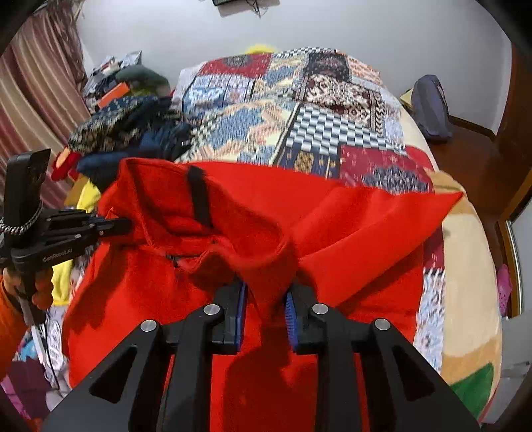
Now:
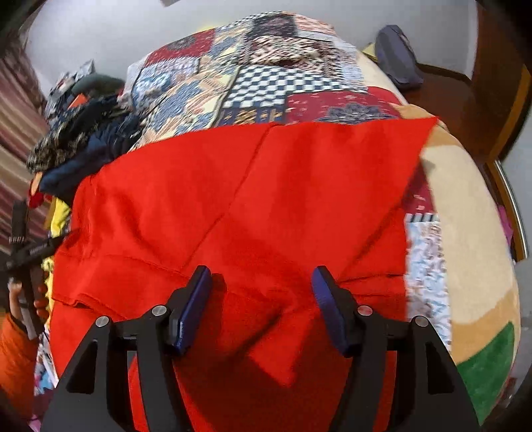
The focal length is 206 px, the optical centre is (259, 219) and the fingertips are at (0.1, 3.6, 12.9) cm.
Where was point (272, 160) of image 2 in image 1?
[330, 214]
